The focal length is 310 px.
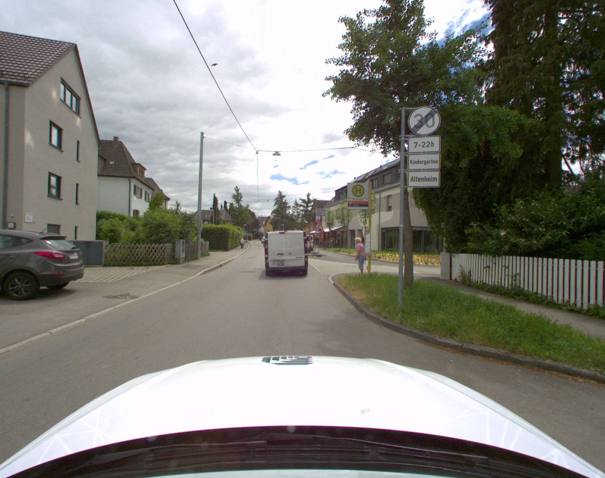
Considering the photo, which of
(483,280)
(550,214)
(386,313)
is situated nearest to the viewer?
(386,313)

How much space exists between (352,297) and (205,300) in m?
3.83

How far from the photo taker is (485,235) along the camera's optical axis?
10.00m

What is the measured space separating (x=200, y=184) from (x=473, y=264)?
16.5 m

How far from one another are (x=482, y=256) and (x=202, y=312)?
8732 millimetres

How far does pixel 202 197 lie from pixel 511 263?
1743cm

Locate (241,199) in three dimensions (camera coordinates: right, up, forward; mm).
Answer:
(-15539, 9619, 75144)

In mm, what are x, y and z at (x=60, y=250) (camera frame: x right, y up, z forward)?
(-6261, -302, 7514)

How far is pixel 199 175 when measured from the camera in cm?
2031

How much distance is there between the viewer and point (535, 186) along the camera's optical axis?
34.9 feet

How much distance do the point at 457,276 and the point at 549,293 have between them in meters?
4.31

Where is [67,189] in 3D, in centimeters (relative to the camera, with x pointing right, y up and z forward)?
(-1436, 295, 1774)

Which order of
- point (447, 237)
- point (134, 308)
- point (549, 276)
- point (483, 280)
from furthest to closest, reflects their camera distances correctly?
1. point (447, 237)
2. point (483, 280)
3. point (549, 276)
4. point (134, 308)

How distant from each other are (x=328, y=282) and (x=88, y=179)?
19839mm

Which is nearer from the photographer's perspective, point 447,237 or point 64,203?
point 447,237

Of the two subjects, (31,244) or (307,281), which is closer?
(31,244)

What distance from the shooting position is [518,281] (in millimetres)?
8528

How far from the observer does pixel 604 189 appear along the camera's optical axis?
752 centimetres

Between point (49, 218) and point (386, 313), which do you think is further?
point (49, 218)

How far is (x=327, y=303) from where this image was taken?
749 cm

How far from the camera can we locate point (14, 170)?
43.4ft

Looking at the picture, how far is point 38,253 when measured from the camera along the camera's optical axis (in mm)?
7229

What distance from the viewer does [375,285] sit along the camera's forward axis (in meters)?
7.90
